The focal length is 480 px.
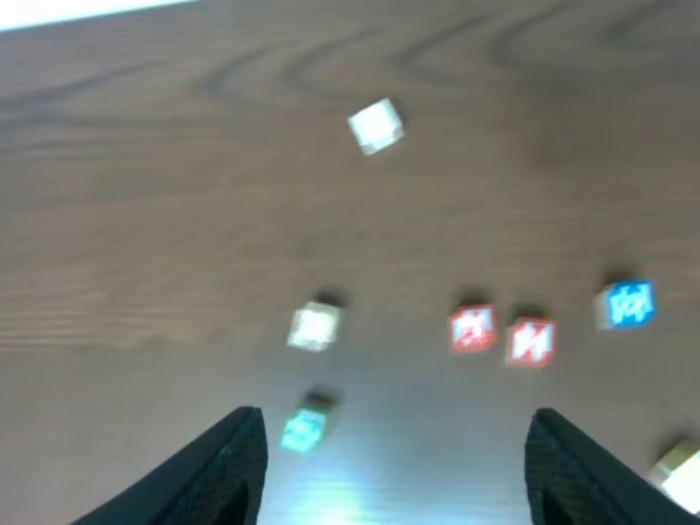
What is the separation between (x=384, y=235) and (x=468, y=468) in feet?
0.713

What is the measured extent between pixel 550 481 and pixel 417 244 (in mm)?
359

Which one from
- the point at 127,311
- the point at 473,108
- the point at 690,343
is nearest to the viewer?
the point at 690,343

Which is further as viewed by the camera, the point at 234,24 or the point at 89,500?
the point at 234,24

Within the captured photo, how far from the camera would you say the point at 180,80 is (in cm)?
50.4

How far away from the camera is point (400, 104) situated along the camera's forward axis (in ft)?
1.488

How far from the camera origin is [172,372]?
1.515ft

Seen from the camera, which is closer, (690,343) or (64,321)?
(690,343)

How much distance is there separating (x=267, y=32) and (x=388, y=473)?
44.3cm

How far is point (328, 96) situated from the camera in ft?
1.540

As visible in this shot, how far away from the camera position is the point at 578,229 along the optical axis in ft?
1.328

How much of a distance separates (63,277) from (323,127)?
0.301m

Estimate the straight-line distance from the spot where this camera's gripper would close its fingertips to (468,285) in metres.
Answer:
0.338

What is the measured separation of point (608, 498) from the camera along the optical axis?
0.189 feet

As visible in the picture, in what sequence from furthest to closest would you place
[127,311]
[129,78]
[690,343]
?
[129,78], [127,311], [690,343]

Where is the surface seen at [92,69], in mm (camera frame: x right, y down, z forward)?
(-272, -206, 527)

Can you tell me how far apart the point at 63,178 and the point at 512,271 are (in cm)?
46.2

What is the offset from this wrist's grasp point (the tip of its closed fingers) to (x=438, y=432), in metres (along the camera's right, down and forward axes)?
(0.070, 0.114, 0.311)

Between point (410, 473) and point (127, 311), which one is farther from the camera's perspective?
point (127, 311)

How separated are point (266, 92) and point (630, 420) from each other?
45.2 centimetres

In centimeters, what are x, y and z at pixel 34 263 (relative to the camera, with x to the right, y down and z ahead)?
(-31.9, 0.1, 50.8)

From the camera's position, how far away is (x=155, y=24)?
520 mm

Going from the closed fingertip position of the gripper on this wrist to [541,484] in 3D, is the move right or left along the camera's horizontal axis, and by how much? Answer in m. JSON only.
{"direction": "right", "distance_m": 0.027}

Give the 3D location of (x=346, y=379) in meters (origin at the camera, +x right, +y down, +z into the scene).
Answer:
(-0.002, 0.105, 0.428)

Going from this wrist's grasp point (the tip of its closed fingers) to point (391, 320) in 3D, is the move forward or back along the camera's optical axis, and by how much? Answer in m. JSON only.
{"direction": "forward", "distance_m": 0.332}

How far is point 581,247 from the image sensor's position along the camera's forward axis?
40.2 cm

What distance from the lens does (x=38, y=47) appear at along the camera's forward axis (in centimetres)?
54.5
